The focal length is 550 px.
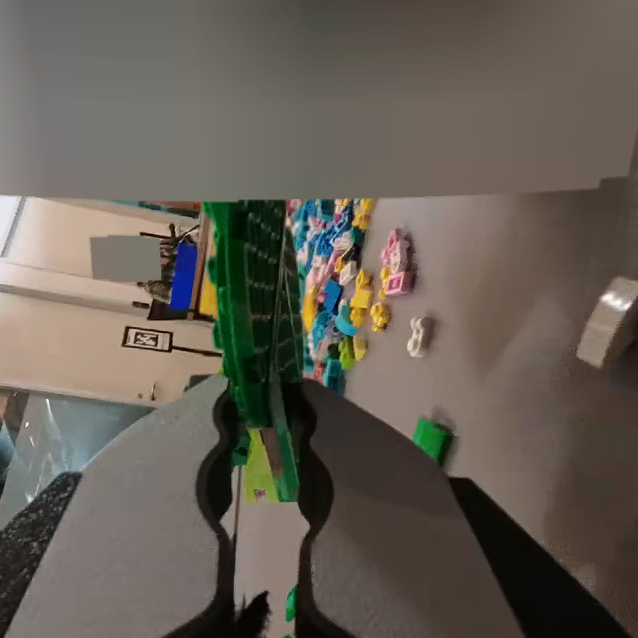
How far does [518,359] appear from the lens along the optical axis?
15.0 centimetres

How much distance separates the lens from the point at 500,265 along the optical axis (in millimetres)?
169

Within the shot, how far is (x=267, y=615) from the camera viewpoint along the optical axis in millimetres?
331

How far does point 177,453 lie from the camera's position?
0.311 feet

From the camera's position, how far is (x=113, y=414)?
166.00 inches

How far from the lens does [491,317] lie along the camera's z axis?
0.167 meters

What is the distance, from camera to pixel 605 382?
119 millimetres

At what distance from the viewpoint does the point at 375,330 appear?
9.64 inches

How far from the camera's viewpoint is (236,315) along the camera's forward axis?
94 mm
